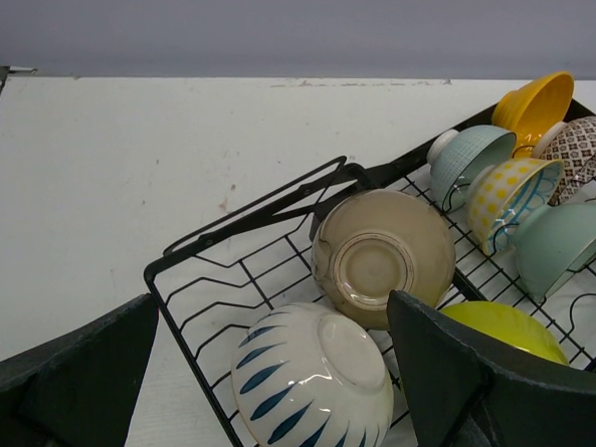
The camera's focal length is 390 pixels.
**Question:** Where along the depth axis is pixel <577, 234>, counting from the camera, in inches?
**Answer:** I'd say 13.8in.

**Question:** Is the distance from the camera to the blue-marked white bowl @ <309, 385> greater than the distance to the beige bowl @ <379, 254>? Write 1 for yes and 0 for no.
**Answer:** 0

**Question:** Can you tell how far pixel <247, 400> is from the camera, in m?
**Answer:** About 0.213m.

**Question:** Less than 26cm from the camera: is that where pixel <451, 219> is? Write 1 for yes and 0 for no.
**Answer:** 0

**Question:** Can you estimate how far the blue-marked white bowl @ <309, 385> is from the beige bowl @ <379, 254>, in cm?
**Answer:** They're about 9.9cm apart.

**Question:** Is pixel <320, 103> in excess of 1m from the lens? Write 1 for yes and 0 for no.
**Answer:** 0

